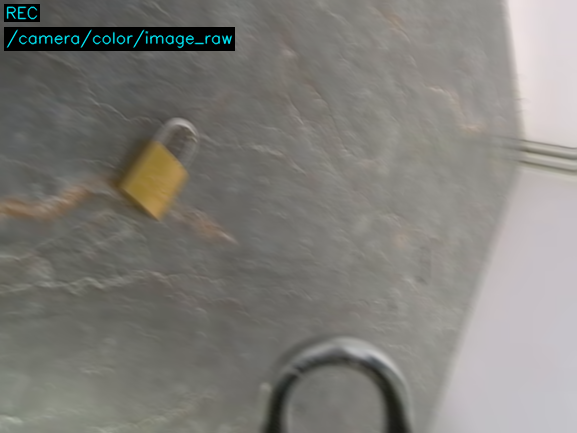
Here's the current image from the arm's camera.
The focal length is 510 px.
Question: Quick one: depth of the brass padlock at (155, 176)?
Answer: Roughly 21.7 cm.

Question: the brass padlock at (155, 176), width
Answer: Roughly 2.4 cm.

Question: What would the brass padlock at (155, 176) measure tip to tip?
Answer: Roughly 4.5 cm.

